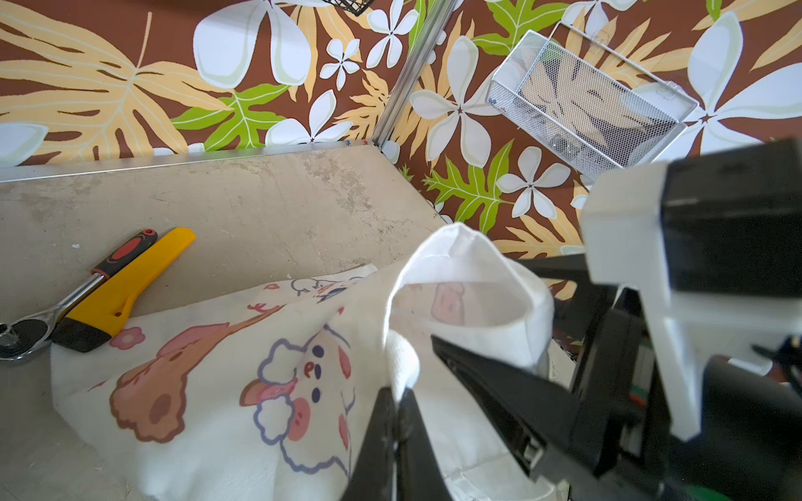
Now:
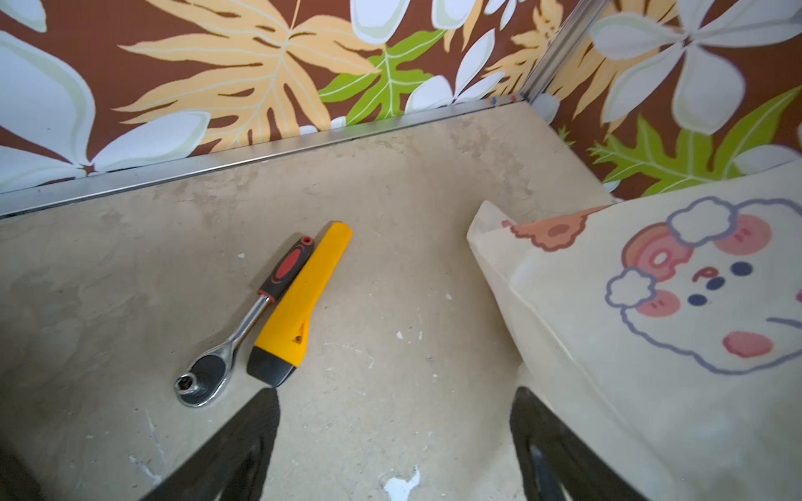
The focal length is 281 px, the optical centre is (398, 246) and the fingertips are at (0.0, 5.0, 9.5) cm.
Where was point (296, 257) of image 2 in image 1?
[136, 243]
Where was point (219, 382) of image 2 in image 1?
[37, 340]
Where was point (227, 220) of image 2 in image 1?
[62, 217]
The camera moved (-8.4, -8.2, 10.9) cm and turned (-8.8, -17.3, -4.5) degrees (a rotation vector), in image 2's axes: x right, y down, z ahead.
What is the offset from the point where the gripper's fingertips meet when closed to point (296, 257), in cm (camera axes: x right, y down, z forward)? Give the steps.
Same point in image 1: (136, 243)
Lens distortion: small
Without the rotation = (136, 243) rotated by (8.8, 17.3, 4.5) degrees = (262, 190)
Disparity in y = 190 - 257 = -67 px
Pixels from centre = 190 - 246 = -56 px
Depth = (focal length * move down - pixels from centre * move ahead) / disparity = (281 * (-8.2) - (-56) * 10.9) / (-67) = (-2304.2 - (-610.4)) / (-67) = -1693.8 / (-67) = 25.3 cm
Right of the camera = (x - centre x) * depth / focal length = (296 - 398) * 25.3 / 281 = -9.2 cm
Down from the camera = (y - centre y) * depth / focal length = (257 - 246) * 25.3 / 281 = 1.0 cm
Offset = (right, down, depth) - fingertips = (-9.2, 1.0, 25.3) - (0.0, 5.0, 9.5) = (-9.2, -4.0, 15.8) cm
If I closed now, would that point be between the fingertips? no
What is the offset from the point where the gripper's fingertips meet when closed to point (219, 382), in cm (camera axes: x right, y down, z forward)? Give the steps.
Same point in image 1: (37, 340)
Lens distortion: small
Without the rotation = (37, 340) rotated by (8.8, 17.3, 4.5) degrees = (205, 259)
Disparity in y = 259 - 382 = -123 px
Pixels from centre = 259 - 246 = 13 px
Depth = (focal length * move down - pixels from centre * move ahead) / disparity = (281 * (-8.2) - 13 * 10.9) / (-123) = (-2304.2 - 141.7) / (-123) = -2445.9 / (-123) = 19.9 cm
Right of the camera: about -12.7 cm
Down from the camera: about 9.0 cm
Offset = (right, down, depth) - fingertips = (-12.7, 9.0, 19.9) - (0.0, 5.0, 9.5) = (-12.7, 4.0, 10.4) cm
If I closed now, would that point be between the fingertips? no
